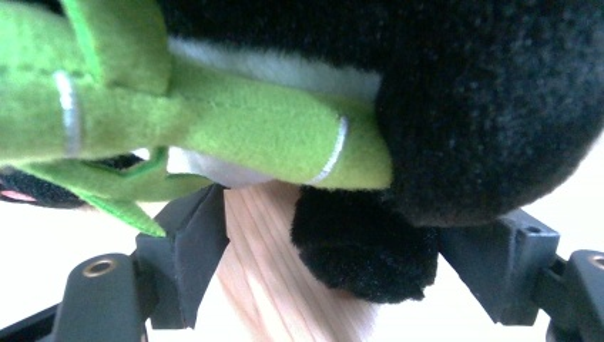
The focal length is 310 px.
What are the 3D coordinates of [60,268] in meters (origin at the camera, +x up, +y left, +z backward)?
(-0.034, 0.083, -0.106)

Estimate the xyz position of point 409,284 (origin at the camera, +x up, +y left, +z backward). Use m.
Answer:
(-0.031, -0.030, -0.085)

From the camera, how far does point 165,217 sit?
70 millimetres

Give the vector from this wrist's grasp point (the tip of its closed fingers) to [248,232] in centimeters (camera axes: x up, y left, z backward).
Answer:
(-1.8, 2.9, -0.8)

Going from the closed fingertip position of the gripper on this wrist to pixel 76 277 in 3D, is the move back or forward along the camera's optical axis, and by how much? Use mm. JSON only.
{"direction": "back", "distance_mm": 56}

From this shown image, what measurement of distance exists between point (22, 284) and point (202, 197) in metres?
0.079

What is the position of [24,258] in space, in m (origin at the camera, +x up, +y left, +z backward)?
(-0.030, 0.096, -0.106)

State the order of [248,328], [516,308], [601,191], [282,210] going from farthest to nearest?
[601,191] > [282,210] > [248,328] > [516,308]

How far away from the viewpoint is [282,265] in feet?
0.381

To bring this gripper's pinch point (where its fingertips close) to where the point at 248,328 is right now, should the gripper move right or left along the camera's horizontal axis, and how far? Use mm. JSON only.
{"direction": "left", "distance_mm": 27}

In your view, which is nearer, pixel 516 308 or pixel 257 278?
pixel 516 308

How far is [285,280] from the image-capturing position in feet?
0.373

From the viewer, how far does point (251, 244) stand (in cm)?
11.9

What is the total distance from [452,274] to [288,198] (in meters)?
0.072

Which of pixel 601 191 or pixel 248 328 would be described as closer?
pixel 248 328

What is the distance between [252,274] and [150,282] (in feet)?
0.178

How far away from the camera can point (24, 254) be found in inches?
4.22

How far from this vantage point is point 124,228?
0.115 m

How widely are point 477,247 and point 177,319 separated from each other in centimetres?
7.2

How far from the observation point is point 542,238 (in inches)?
2.49

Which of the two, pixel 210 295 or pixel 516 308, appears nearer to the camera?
pixel 516 308

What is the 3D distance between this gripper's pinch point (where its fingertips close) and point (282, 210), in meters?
0.024

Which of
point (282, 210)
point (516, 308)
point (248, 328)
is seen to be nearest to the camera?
point (516, 308)

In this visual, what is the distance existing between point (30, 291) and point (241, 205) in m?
0.074

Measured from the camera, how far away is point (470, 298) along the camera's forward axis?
0.118 metres

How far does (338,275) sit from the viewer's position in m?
0.101

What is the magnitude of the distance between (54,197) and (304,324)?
4.07 inches
